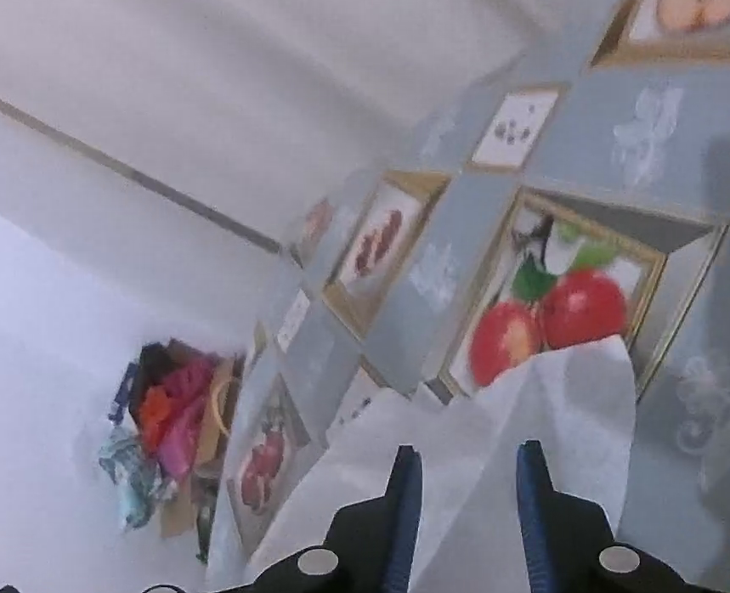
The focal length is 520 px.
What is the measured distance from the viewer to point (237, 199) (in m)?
1.361

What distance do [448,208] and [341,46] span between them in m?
0.822

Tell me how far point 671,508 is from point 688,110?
6.26 inches

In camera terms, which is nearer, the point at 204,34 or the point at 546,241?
the point at 546,241

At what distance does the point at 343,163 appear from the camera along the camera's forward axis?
1.237m

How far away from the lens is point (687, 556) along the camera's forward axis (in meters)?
0.113

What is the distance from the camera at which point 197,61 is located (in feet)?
3.380

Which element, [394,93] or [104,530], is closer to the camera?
[394,93]

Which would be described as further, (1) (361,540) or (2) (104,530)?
(2) (104,530)

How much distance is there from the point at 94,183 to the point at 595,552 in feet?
4.813

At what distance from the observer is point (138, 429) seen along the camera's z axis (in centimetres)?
126.3

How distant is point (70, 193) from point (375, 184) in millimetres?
1158

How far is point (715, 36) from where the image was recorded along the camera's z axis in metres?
0.178

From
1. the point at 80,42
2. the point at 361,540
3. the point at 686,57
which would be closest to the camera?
the point at 361,540

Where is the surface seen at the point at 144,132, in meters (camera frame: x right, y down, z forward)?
(-0.567, -0.410, 1.200)

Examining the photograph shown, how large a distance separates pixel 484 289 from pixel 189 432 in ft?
3.807

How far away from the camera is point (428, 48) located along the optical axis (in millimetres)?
975

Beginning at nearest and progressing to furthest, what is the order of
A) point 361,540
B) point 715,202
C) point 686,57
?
1. point 361,540
2. point 715,202
3. point 686,57

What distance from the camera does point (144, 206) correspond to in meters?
1.345

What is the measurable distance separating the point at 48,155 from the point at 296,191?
2.318ft

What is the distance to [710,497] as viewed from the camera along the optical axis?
0.381 feet

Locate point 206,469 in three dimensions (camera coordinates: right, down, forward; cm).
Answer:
(-39.5, 40.0, 118.3)

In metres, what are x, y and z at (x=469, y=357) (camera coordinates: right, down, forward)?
(0.048, 0.028, 0.239)
